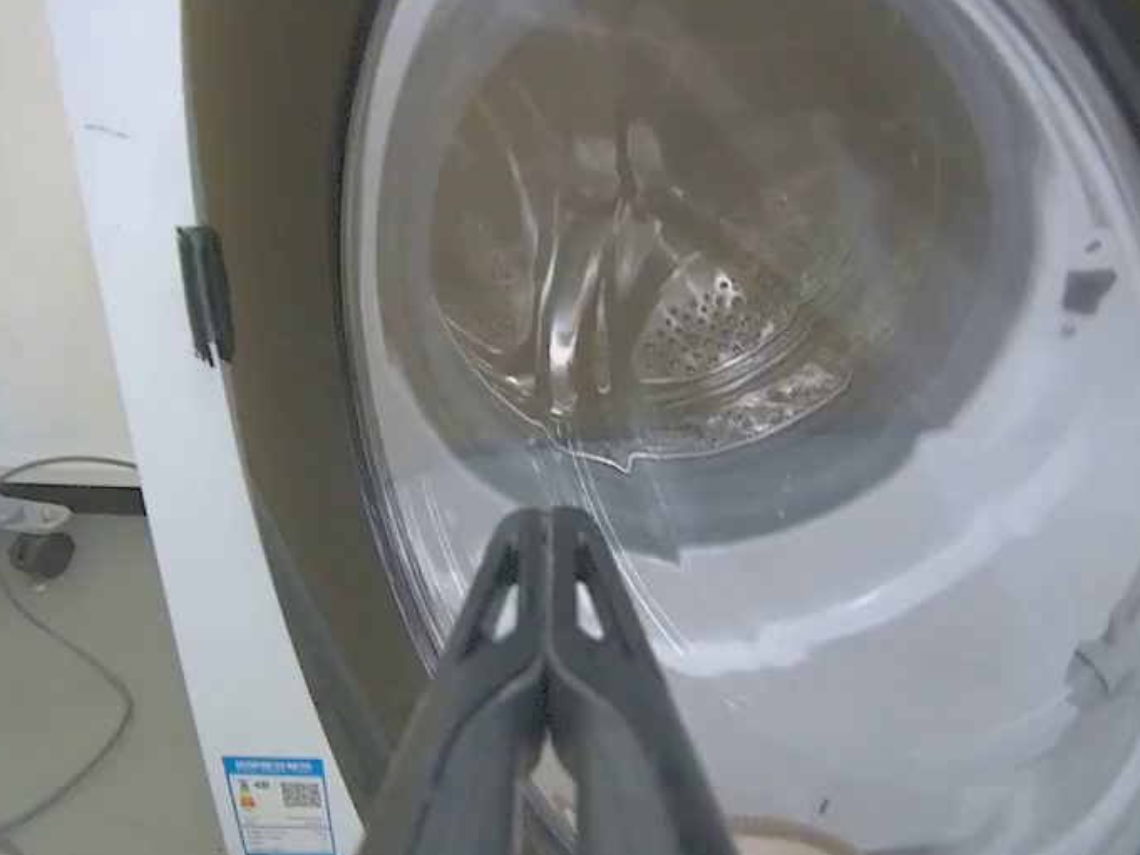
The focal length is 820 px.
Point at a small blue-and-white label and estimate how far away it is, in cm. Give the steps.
Position in the image: (282, 808)
Endpoints: (233, 808), (330, 808)
Apparent size = 330 - 233 = 97 px
Physical size ≈ 7.1 cm
Distance from the camera = focal length × physical size / apparent size = 820 × 7.1 / 97 = 60.0 cm
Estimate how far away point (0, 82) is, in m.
0.819
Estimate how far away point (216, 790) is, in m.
0.579
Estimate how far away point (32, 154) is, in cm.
85.6
